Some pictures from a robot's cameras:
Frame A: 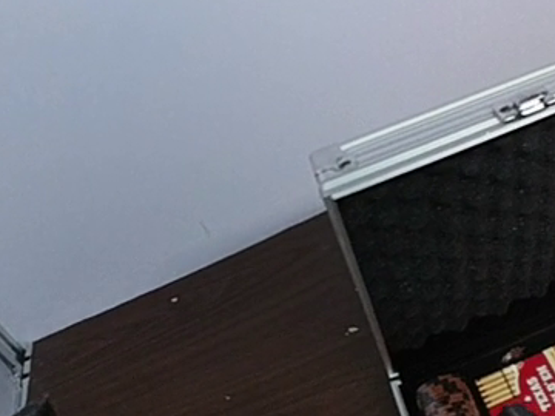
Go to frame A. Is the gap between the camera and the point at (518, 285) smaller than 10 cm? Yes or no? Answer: No.
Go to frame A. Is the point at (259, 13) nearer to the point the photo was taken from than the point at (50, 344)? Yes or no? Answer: Yes.
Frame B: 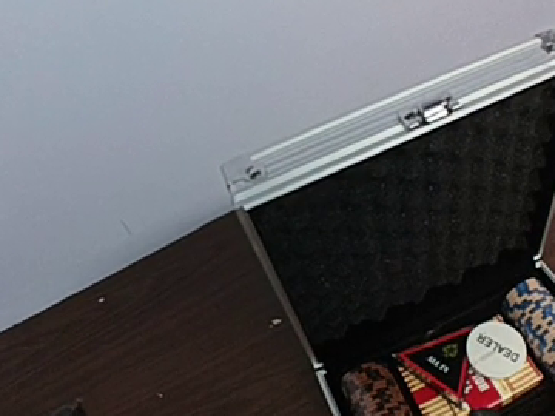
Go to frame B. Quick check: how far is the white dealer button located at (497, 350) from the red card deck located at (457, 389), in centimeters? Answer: I'd say 4.2 cm.
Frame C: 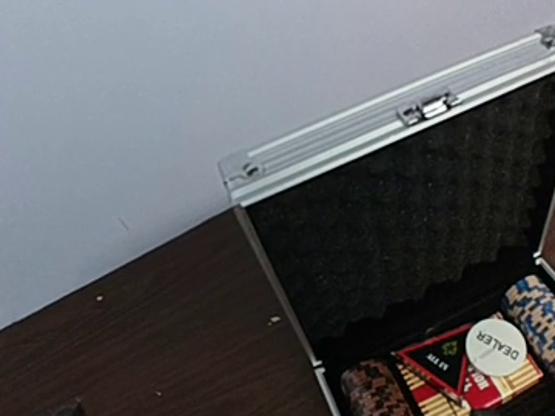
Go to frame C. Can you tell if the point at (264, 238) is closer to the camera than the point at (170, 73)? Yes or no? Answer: Yes.
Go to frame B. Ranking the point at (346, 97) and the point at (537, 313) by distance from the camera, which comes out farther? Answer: The point at (346, 97) sits farther back.
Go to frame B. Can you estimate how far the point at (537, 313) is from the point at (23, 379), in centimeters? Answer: Roughly 50.4 cm.
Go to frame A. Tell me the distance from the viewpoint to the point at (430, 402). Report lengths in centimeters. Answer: 33.2 cm or so.
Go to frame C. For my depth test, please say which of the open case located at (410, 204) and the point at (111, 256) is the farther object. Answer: The point at (111, 256) lies farther out.
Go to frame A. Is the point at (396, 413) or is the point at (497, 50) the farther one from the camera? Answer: Probably the point at (497, 50).
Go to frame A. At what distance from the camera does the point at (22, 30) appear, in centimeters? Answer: About 41.8 cm.
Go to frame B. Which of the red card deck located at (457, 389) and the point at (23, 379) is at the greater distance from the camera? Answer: My answer is the point at (23, 379).
